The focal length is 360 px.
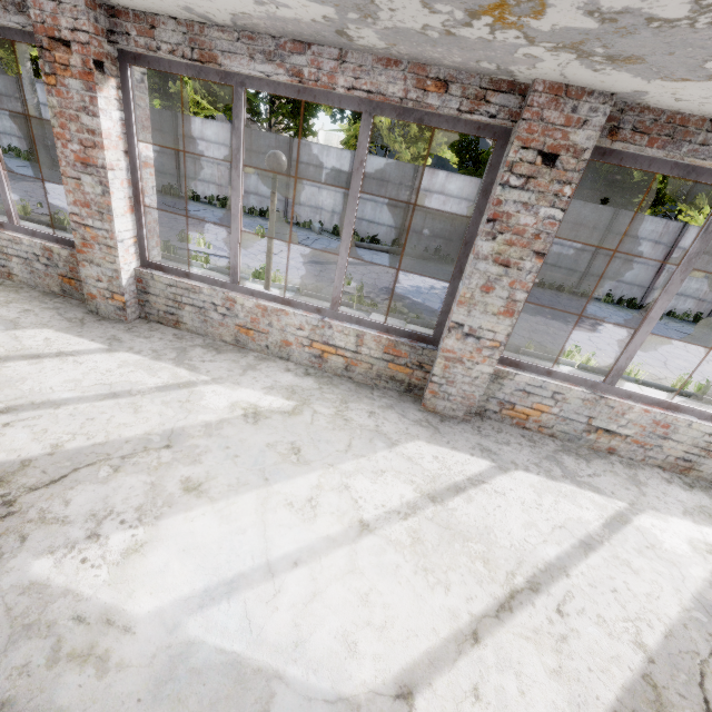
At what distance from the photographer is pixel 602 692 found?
211 cm

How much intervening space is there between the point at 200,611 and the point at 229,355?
2.89m

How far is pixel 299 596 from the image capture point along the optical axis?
2.25 m

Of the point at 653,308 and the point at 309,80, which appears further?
the point at 653,308

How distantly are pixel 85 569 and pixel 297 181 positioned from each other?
724 inches

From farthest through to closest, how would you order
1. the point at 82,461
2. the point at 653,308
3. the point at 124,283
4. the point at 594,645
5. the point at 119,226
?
1. the point at 124,283
2. the point at 119,226
3. the point at 653,308
4. the point at 82,461
5. the point at 594,645

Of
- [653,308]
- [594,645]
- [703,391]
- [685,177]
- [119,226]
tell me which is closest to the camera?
[594,645]

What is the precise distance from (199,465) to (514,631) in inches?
101

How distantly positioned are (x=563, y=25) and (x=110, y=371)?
14.9ft

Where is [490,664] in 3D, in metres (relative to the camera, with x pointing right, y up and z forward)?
(0.80, -1.84, 2.13)

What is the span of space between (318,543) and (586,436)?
3.37 m

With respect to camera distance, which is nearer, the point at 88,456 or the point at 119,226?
the point at 88,456

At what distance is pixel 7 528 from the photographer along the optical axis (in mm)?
2268

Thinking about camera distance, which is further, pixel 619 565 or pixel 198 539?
pixel 619 565

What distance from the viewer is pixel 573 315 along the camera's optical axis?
1338cm

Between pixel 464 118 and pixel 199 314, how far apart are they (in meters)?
3.65

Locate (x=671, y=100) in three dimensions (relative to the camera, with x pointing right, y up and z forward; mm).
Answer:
(2253, 1824, 2543)

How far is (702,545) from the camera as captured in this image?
324cm

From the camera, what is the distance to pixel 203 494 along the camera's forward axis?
274cm

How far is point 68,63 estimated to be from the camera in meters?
3.39

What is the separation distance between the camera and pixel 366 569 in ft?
8.14

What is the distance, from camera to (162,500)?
2.63 m

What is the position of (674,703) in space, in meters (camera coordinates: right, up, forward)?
(1.91, -2.08, 2.13)
